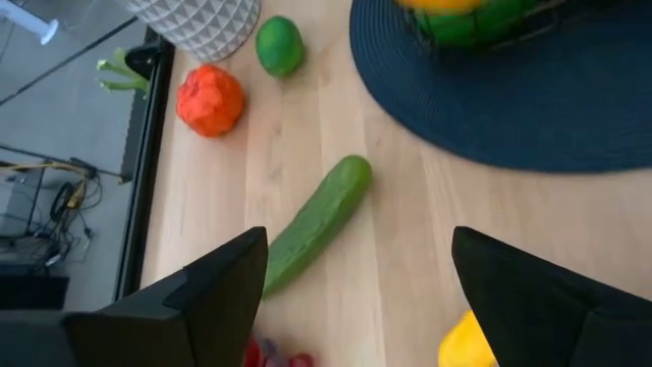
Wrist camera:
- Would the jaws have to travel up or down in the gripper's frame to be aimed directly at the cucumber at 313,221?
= down
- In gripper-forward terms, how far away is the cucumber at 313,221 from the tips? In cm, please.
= 14.2
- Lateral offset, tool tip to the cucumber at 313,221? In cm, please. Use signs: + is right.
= -2.3
